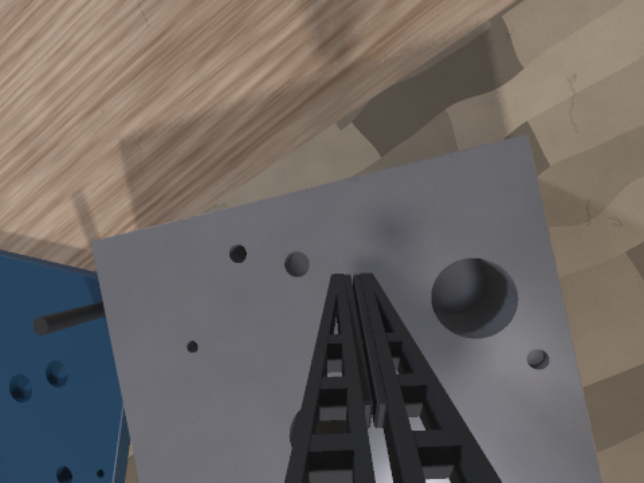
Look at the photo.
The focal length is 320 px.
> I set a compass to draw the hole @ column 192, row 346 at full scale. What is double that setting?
0.005 meters
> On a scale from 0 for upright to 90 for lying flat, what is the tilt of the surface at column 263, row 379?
90 deg
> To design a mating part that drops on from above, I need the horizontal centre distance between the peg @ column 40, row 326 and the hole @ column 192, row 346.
0.074 meters
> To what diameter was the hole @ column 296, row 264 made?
0.010 meters
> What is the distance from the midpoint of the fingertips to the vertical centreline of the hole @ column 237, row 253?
0.050 meters
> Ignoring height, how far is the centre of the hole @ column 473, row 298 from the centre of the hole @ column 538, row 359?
0.029 meters
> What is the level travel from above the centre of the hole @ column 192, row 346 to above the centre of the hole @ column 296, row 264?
0.059 meters
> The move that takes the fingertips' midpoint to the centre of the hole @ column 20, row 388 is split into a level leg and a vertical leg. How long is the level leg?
0.220 meters
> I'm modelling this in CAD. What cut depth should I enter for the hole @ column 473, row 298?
0.034 meters
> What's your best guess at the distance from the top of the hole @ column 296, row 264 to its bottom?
0.007 meters
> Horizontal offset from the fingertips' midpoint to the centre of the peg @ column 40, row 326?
0.148 meters
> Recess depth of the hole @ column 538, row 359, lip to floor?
0.004 meters
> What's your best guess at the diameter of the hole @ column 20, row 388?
0.018 meters
